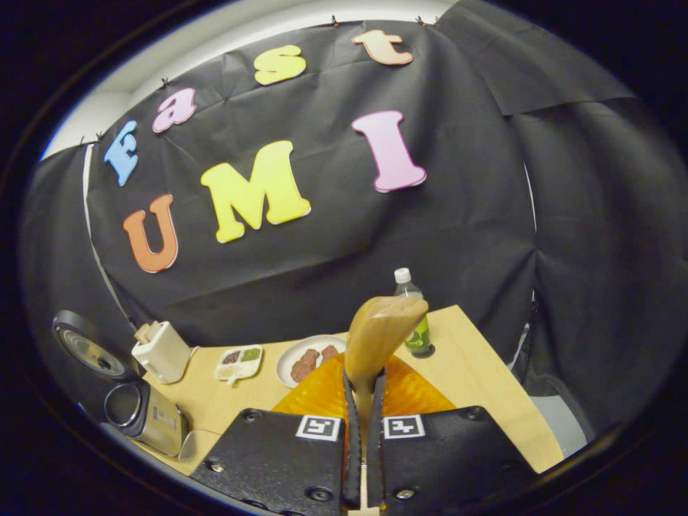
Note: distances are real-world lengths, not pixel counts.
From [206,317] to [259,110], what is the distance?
0.910m

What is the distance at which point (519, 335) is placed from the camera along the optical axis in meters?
0.754

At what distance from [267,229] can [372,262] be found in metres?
0.364

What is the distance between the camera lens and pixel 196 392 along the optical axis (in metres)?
0.461

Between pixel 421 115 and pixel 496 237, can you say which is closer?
pixel 421 115

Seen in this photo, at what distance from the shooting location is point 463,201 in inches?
25.98

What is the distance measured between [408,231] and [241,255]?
563 mm

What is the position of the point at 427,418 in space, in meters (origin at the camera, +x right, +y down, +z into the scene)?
(0.028, 0.065, 0.059)

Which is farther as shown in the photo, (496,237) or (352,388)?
(496,237)

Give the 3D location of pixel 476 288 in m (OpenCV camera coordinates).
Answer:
(0.464, 0.120, 0.709)

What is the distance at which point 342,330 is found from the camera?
2.629 feet

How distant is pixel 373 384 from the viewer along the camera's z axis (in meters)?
0.104

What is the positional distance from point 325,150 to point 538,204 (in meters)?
0.752

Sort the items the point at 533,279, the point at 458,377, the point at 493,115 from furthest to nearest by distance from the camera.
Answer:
the point at 533,279
the point at 493,115
the point at 458,377

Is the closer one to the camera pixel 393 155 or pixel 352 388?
pixel 352 388

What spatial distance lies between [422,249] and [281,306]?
0.531 metres

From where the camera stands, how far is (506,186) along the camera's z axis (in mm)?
607

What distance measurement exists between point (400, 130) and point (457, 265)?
547mm

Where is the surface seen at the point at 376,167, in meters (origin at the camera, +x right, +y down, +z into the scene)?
(0.097, -0.321, 0.665)

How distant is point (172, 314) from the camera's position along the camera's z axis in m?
0.766

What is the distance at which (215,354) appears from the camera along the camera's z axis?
65.8 centimetres

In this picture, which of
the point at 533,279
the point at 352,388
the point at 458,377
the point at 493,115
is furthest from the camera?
the point at 533,279

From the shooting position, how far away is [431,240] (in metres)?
0.703
